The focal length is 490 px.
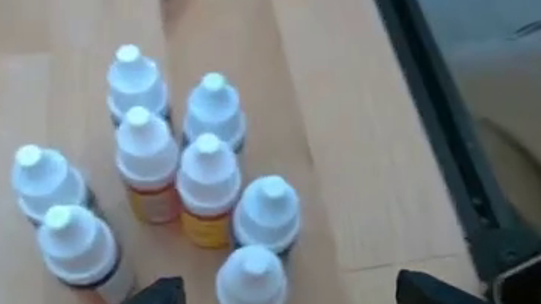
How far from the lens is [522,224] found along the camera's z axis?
171mm

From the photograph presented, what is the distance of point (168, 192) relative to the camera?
0.140 metres

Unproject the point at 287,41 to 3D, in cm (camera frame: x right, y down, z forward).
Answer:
(0.7, -4.4, 20.3)

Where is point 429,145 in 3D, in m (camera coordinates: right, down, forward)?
(0.057, -0.002, 0.182)

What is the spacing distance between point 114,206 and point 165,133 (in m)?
0.047

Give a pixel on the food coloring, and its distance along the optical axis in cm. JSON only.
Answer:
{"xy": [163, 203], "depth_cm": 14.4}

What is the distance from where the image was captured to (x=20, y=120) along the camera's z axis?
173 millimetres

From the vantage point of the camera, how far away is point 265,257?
0.110 metres

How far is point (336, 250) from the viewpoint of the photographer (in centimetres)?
15.9

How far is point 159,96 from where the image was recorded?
141 millimetres

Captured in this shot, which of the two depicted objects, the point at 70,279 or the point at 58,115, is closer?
the point at 70,279

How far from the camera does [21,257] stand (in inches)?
5.82

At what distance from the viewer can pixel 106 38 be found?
0.196 meters

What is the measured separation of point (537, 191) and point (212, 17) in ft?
1.433

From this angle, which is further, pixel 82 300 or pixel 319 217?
pixel 319 217

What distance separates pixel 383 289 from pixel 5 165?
133mm

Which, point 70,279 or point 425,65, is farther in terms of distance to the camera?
point 425,65

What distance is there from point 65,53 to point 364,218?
0.129m
